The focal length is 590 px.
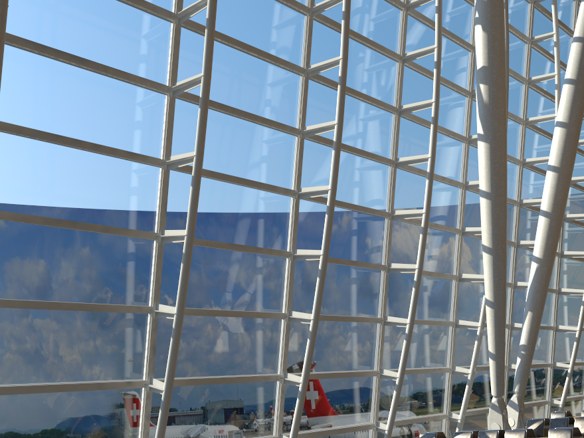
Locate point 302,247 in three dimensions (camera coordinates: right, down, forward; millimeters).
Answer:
(196, 536, 10907)

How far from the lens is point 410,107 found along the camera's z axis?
12.5 meters

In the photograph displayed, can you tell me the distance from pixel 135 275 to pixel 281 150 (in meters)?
3.60

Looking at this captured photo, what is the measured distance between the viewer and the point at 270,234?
34.2ft

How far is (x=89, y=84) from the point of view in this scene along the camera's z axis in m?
8.36

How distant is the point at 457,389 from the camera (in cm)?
1416

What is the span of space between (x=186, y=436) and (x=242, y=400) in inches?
47.3

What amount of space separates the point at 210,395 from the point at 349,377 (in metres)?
3.27

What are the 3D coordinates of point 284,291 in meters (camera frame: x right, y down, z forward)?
(-0.13, 1.31, 10.56)

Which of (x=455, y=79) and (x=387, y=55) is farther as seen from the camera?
(x=455, y=79)

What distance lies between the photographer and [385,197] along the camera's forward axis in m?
12.6

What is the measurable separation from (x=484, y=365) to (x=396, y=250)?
186 inches

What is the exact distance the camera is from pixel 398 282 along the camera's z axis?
41.9 feet

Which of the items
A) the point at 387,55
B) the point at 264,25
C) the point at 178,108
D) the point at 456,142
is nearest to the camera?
the point at 178,108

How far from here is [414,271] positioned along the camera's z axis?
11.9 metres

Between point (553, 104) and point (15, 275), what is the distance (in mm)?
15828

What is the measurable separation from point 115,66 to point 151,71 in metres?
0.57

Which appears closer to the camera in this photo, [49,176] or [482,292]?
[49,176]

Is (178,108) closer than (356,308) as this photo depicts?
Yes

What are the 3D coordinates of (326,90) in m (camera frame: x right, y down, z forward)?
(0.65, -2.42, 11.50)

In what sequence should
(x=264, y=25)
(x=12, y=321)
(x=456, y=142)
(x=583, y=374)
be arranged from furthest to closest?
(x=583, y=374) > (x=456, y=142) > (x=264, y=25) > (x=12, y=321)

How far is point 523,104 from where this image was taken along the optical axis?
16.6 metres

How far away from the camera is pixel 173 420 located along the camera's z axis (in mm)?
8882
